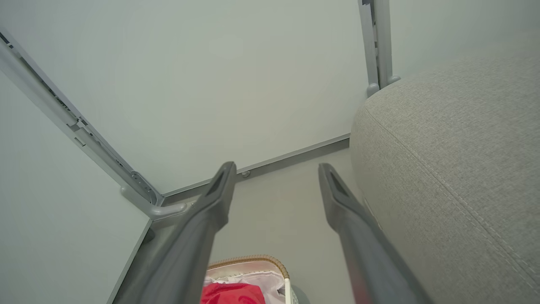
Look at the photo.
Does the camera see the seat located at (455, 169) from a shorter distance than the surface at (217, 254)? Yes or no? yes
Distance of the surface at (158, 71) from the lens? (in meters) From the viewpoint of this photo, the surface at (158, 71) is 0.627 meters away.
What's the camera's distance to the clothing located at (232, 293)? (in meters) The camera is separated from the clothing located at (232, 293) by 0.394 meters.
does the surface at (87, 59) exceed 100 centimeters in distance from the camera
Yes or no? no
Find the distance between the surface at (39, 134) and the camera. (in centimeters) From the viewpoint of this photo, the surface at (39, 134) is 52.9 centimeters away.
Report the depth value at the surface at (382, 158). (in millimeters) From where the picture was taken, the surface at (382, 158) is about 330 millimeters away.
